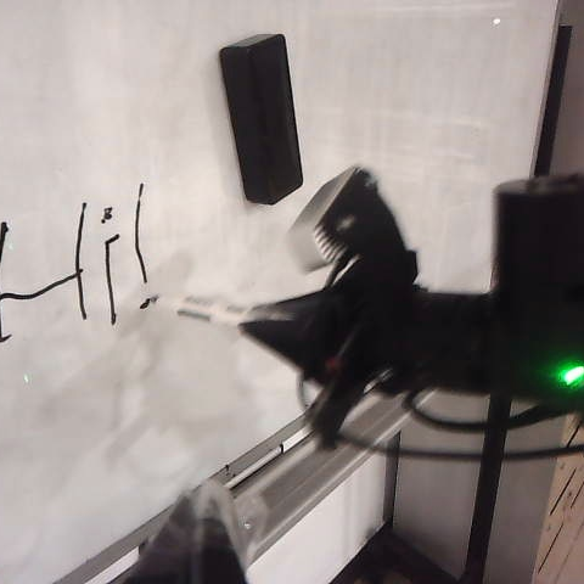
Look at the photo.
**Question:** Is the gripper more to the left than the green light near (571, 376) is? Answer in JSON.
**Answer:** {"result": true}

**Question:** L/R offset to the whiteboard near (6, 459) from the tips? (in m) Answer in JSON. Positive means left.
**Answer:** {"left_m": 0.150}

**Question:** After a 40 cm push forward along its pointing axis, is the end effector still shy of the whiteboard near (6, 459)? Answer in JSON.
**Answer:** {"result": false}

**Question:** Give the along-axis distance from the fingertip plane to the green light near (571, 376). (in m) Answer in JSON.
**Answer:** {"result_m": 0.141}

